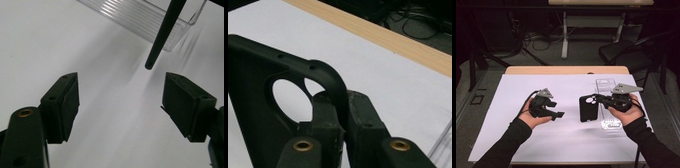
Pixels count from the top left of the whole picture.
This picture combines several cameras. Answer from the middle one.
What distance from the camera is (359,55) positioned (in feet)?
1.491

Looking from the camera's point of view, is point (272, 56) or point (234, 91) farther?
point (234, 91)

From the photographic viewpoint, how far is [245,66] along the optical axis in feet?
0.326

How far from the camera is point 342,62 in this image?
437 mm

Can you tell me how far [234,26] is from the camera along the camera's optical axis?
524mm

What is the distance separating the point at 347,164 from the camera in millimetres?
286

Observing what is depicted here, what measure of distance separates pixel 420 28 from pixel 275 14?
1.497 meters

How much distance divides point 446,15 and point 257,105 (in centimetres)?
213.3

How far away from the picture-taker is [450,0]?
1891 mm

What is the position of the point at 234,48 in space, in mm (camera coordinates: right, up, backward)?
(-44, 15, -93)

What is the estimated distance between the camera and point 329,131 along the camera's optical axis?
74mm

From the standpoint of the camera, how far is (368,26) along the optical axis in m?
0.577

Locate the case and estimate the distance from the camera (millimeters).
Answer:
[254,90], 108 millimeters

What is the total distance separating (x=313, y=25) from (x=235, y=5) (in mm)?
1041

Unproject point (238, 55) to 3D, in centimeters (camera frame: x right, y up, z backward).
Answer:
(-4.4, 1.2, -9.6)

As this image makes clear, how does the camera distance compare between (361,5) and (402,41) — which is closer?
(402,41)

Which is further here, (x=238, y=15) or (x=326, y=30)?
(x=238, y=15)

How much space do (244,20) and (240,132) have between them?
1.104 ft
